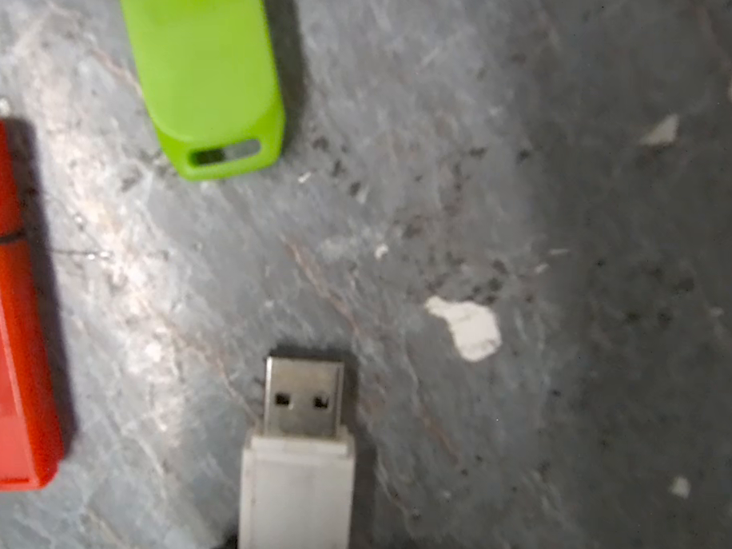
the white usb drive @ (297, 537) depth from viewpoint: 3in
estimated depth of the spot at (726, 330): 4in
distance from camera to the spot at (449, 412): 4in
